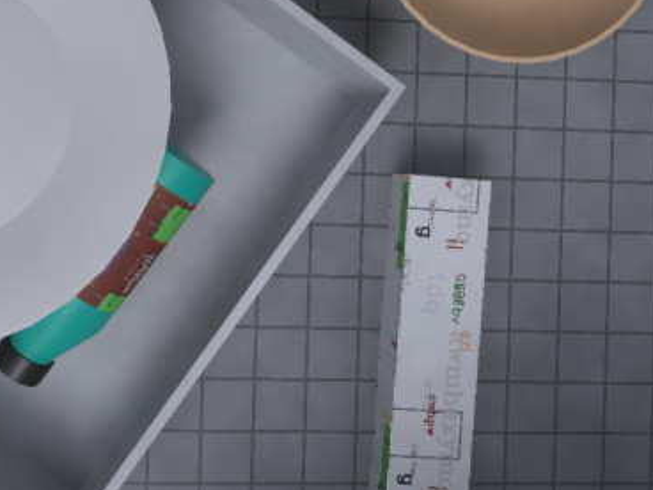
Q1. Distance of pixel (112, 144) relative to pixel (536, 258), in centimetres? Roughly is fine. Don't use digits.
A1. twenty-eight centimetres

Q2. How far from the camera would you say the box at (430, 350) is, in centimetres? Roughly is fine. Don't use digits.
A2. forty-five centimetres

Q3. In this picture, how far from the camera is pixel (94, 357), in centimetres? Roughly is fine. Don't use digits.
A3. forty-five centimetres

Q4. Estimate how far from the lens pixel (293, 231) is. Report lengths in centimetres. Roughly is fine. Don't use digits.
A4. forty centimetres

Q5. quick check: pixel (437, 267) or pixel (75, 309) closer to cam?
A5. pixel (75, 309)

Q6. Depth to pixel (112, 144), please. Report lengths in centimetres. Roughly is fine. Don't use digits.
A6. thirty-seven centimetres

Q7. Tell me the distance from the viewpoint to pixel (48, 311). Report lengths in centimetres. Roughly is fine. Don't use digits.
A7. thirty-six centimetres

